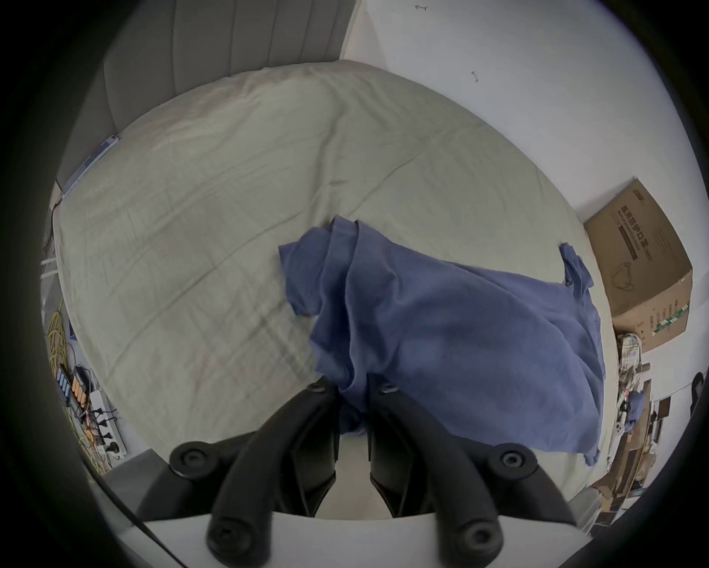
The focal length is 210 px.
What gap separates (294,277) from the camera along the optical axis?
0.143 meters

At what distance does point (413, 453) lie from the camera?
5.0 cm

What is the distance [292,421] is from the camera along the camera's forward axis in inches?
2.48

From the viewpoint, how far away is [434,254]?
0.203 metres

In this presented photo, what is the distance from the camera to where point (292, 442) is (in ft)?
0.175

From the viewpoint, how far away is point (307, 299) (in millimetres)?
140
